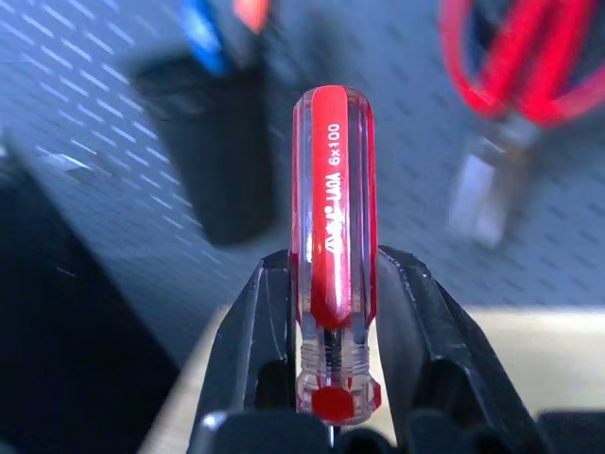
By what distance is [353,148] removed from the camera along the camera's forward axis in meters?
0.10

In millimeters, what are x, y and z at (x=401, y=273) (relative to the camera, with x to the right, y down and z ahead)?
(22, 10, 85)

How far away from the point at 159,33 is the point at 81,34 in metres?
0.07

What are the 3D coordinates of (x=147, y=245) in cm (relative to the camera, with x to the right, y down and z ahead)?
(-17.7, 1.8, 42.5)

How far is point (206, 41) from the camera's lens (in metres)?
0.21

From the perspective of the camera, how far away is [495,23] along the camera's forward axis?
0.619 feet

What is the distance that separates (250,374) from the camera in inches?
2.40

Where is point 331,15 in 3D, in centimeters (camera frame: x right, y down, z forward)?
(1.8, -13.3, 23.0)

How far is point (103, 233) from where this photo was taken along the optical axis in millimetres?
436

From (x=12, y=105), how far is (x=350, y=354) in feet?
1.35

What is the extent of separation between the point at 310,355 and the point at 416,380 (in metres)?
0.03

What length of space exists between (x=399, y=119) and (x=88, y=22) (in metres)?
0.24

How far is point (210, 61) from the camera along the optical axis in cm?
20.8

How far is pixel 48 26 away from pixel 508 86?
0.33 m

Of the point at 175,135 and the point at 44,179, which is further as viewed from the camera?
the point at 44,179

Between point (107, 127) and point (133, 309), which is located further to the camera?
point (133, 309)

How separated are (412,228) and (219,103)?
189 millimetres

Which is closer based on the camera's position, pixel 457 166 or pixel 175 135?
pixel 175 135

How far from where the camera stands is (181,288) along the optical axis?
18.12 inches

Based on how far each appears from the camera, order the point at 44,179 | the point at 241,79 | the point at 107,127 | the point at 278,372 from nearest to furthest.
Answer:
the point at 278,372, the point at 241,79, the point at 107,127, the point at 44,179

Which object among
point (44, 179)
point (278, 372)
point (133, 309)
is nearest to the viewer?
point (278, 372)

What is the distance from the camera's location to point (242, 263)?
0.40 metres

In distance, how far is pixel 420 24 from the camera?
8.62 inches
